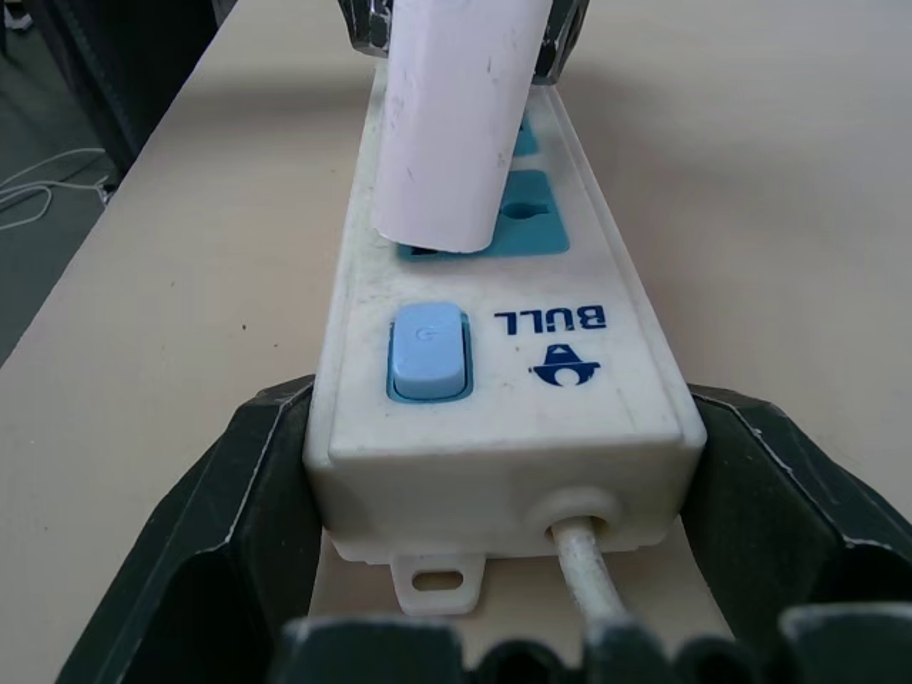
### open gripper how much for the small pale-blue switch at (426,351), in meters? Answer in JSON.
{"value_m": 0.012}

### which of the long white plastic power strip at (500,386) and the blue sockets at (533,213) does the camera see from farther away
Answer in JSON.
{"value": "blue sockets"}

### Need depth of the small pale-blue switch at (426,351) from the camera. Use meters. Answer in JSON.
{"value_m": 0.084}

